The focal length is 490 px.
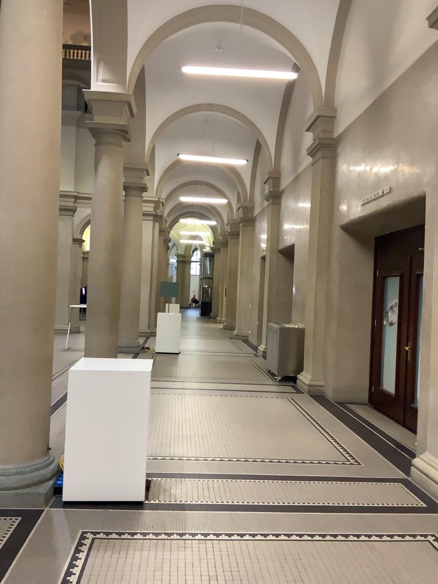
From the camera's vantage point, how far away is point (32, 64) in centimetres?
365

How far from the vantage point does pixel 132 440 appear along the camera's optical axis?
362 cm

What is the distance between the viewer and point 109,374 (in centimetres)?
368

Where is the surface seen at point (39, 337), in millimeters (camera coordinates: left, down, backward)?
(1381, 401, -3748)

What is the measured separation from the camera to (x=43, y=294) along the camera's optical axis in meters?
3.76

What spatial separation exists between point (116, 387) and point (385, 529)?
216 cm

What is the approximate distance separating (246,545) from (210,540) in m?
0.24

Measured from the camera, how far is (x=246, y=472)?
170 inches

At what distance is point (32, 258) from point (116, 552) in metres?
2.12

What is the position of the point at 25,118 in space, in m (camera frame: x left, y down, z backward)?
(1.45, -1.25, -3.65)

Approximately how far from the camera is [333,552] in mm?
3080

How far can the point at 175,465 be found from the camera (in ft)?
14.4

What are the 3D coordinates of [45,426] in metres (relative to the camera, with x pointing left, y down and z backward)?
(1.36, 1.11, -3.84)

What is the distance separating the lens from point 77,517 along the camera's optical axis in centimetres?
336

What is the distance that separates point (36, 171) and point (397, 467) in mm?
4152

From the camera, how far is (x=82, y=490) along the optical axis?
11.8 feet
